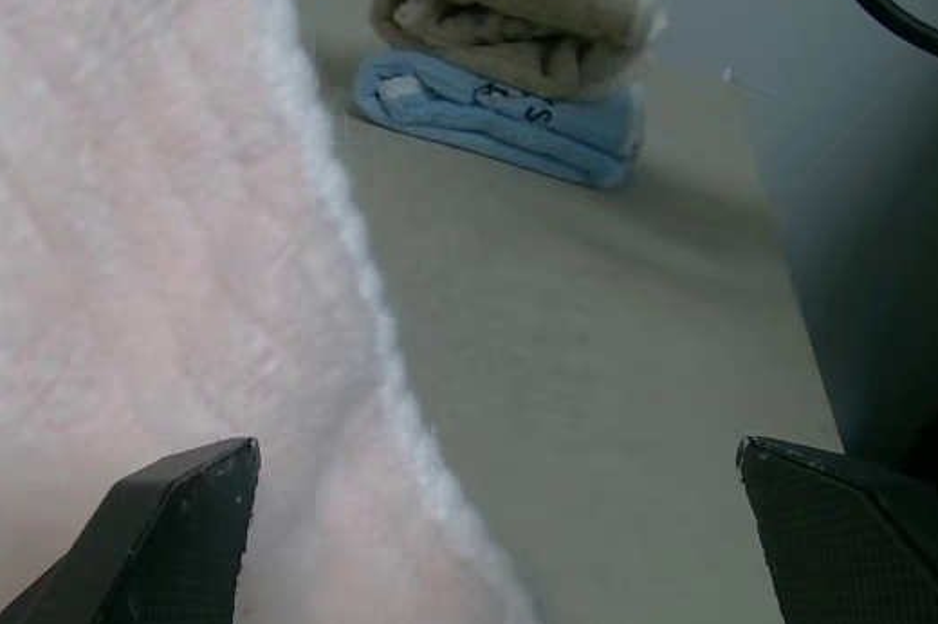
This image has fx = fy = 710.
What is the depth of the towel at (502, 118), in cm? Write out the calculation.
True span ≈ 15.8 cm
Edge pixels: (355, 97), (641, 139)
Span in pixels = √((641 - 355)² + (139 - 97)²) = 289 px
Distance = focal length · true span / span in pixels = 710 · 15.8 / 289 = 38.8 cm
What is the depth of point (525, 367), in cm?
24.5
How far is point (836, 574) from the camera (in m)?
0.079
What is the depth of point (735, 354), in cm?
28.5
